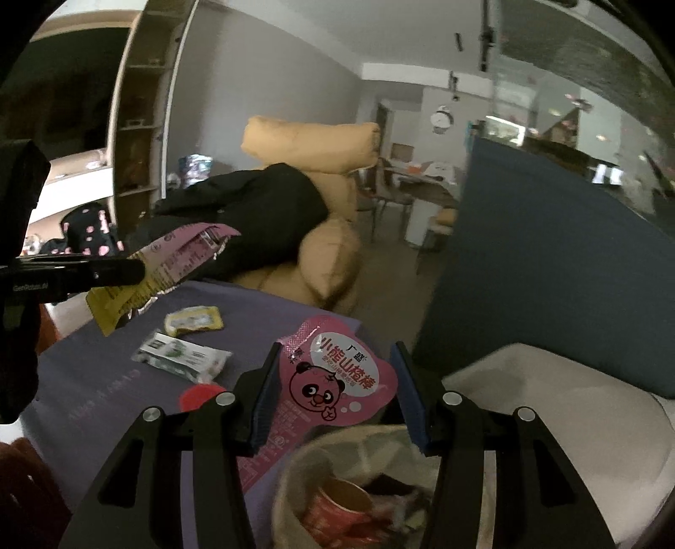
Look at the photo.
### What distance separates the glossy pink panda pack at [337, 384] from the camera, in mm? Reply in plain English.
The range from the camera to the glossy pink panda pack at [337, 384] is 103 mm.

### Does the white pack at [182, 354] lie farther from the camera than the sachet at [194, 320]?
Nope

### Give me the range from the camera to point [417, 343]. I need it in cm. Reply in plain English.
Measured from the camera, point [417, 343] is 44.1 cm away.

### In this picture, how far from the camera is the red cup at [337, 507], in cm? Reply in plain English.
From the viewpoint of this photo, the red cup at [337, 507] is 20.6 cm away.

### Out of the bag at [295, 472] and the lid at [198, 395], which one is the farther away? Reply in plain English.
Between the bag at [295, 472] and the lid at [198, 395], the object deeper in the scene is the lid.

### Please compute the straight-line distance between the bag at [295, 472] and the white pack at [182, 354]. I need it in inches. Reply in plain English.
The Euclidean distance from the bag at [295, 472] to the white pack at [182, 354] measures 9.4 in.

